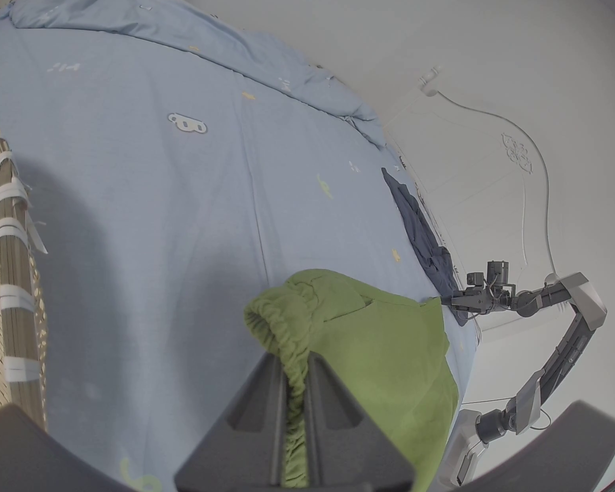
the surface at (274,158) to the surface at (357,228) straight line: 7 inches
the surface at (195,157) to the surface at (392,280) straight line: 14 inches
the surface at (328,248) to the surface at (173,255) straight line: 7 inches
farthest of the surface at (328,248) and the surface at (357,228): the surface at (357,228)
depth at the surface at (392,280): 14 inches
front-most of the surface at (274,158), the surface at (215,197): the surface at (215,197)
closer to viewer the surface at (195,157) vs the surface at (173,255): the surface at (173,255)
